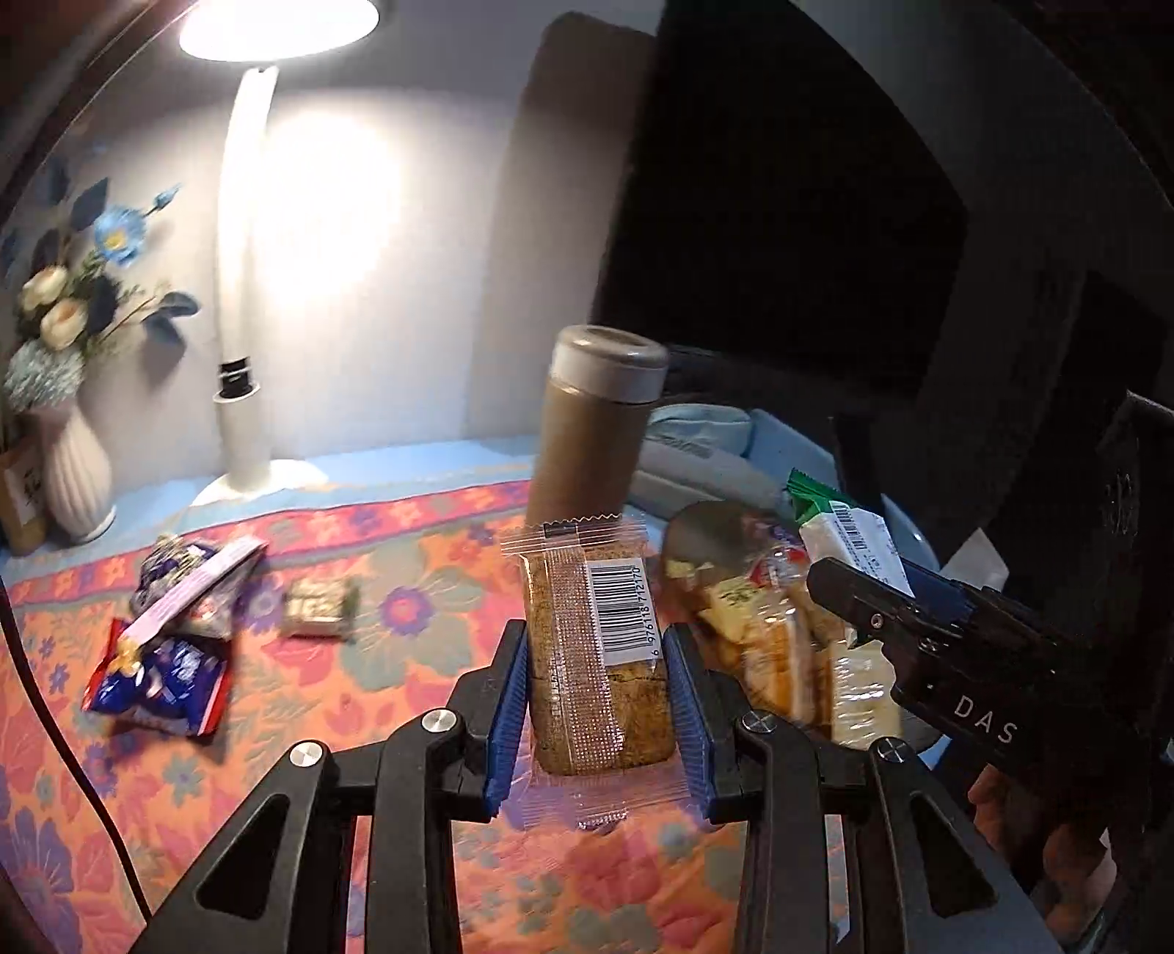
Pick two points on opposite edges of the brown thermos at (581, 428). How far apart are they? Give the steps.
True size ≈ 6.6 cm
Endpoints: (540, 421), (643, 440)
Apparent size = √((643 − 540)² + (440 − 421)²) = 105 px
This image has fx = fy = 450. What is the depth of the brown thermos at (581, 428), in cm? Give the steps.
Distance = focal length × true size / apparent size = 450 × 6.6 / 105 = 28.3 cm
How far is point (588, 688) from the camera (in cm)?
10.6
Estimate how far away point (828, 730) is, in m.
0.228
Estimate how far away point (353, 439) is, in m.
0.472
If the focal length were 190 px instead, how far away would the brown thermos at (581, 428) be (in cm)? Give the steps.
Distance = focal length × true size / apparent size = 190 × 6.6 / 105 = 11.9 cm
